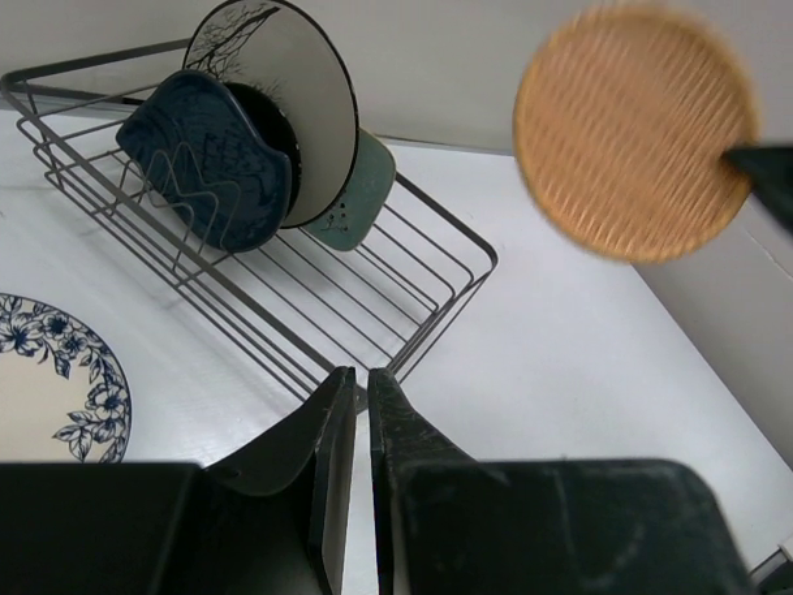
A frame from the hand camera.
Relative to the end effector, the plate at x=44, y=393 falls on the left.
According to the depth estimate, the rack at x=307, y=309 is 0.524 meters from the camera.
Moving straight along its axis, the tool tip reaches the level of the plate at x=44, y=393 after 0.112 meters.
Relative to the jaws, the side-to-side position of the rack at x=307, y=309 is 0.067 meters to the left.
